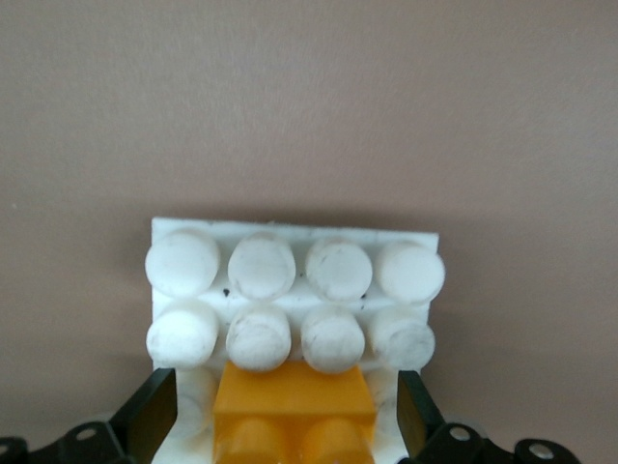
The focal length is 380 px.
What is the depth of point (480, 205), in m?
0.184
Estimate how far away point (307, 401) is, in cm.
14.3
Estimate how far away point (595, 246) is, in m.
0.194
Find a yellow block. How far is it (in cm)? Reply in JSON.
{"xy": [291, 415], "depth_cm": 13.6}
